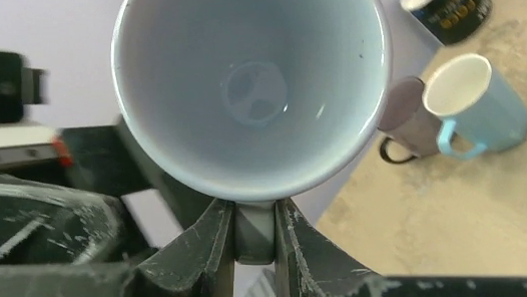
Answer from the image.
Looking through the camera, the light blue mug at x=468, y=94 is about 18 inches away.
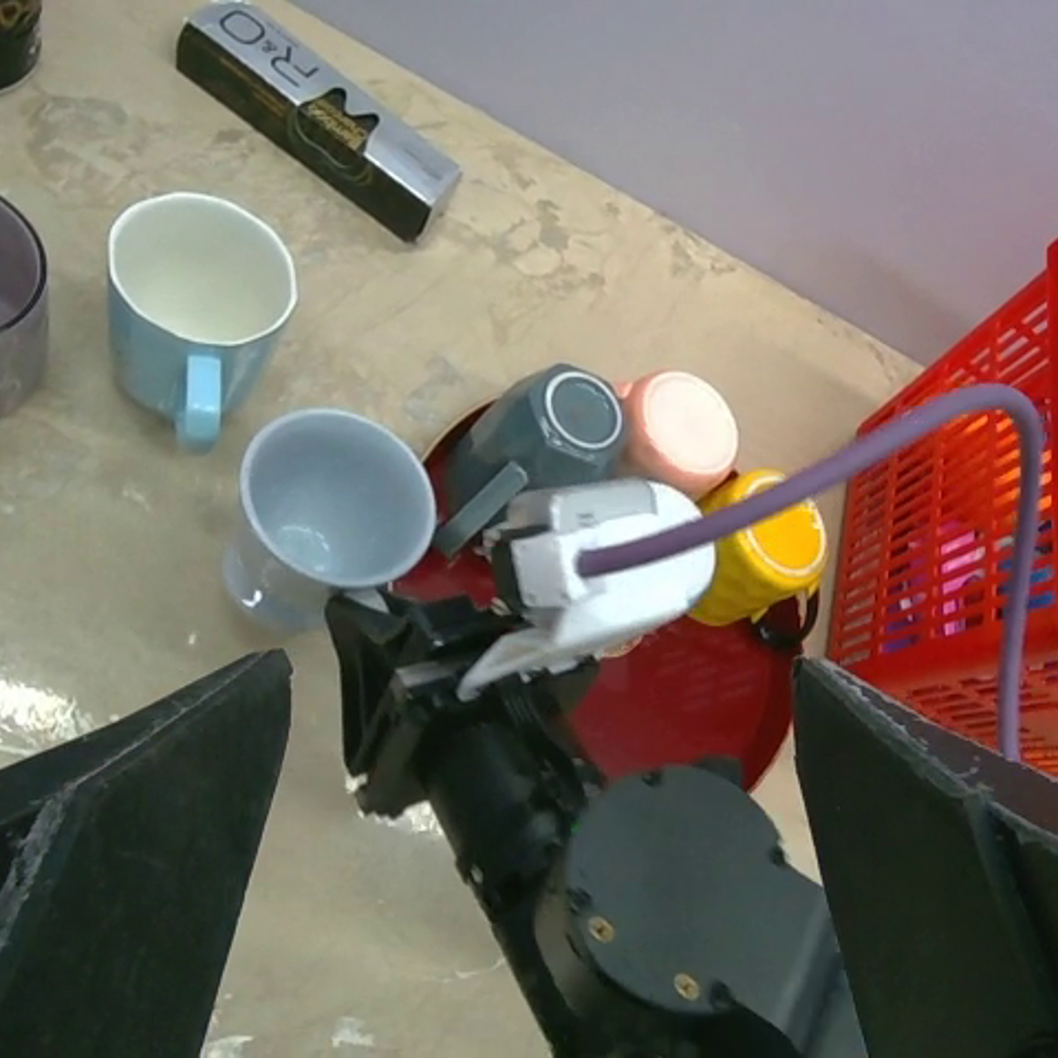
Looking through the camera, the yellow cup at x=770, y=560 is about 21 inches away.
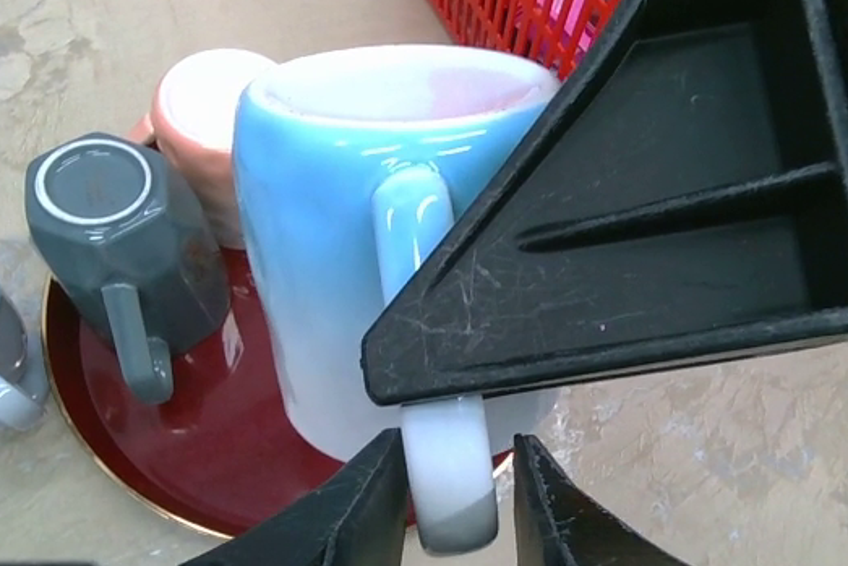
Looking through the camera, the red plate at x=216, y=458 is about 14 inches away.
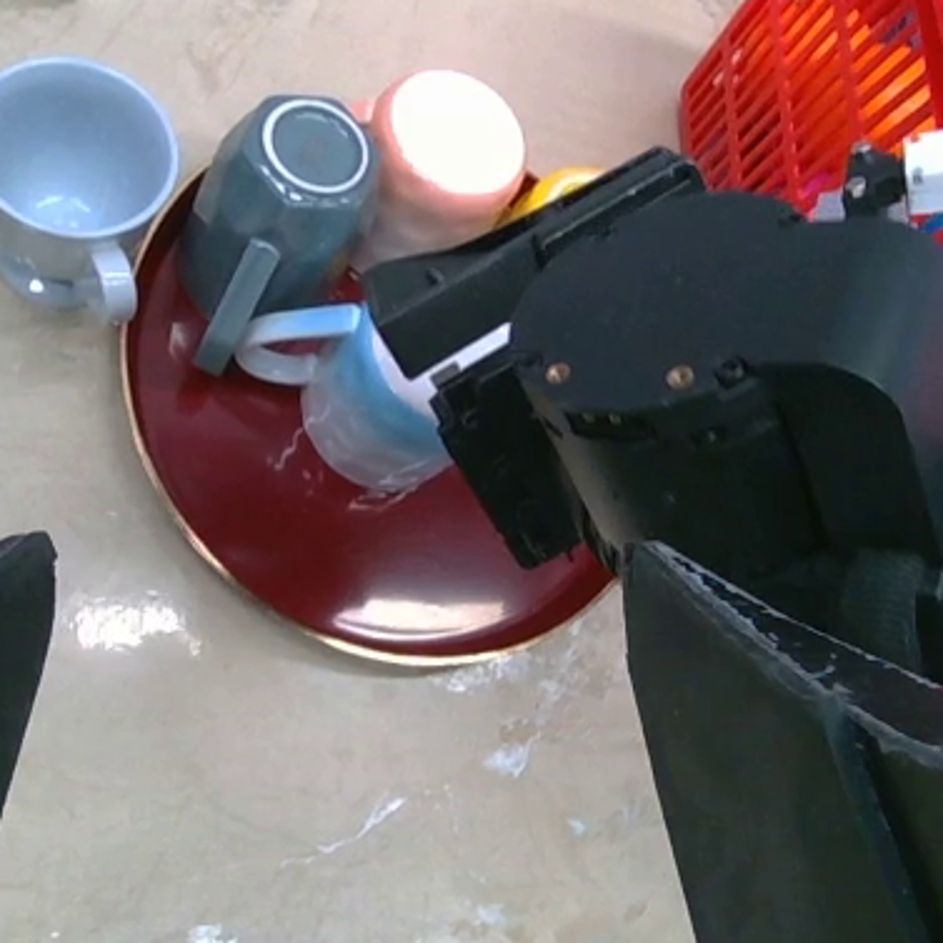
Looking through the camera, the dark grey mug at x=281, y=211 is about 16 inches away.
